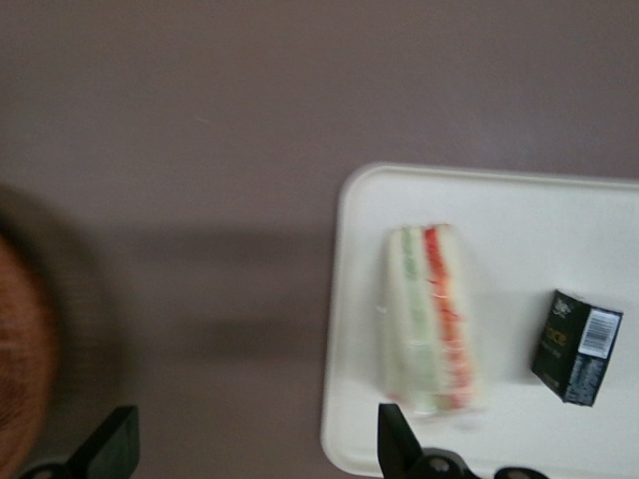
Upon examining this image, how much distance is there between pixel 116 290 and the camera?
0.366 metres

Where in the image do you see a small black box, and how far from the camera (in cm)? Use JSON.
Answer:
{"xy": [577, 348], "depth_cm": 29.3}

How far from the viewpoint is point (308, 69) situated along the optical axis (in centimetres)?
33.8

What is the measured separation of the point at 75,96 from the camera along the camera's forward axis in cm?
35.2

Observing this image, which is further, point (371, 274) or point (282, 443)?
point (282, 443)

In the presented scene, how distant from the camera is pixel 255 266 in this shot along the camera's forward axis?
357mm

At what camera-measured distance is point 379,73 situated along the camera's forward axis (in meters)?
0.335

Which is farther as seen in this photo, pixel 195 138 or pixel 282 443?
pixel 282 443

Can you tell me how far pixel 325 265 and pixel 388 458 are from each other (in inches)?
9.11

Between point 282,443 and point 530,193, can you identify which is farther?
point 282,443

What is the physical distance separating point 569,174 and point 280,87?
0.800 feet

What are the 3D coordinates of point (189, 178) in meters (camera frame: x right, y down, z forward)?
(-0.111, -0.052, 0.353)

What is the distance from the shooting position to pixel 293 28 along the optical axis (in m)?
0.336

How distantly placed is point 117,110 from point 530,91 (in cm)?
33.9

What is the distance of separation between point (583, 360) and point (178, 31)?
40.0 centimetres

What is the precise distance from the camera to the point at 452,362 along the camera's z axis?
0.307 m

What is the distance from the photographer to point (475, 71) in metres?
0.331

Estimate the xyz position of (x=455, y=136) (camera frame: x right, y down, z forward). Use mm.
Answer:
(109, -83, 336)

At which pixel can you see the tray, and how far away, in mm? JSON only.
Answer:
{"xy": [529, 210], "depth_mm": 336}
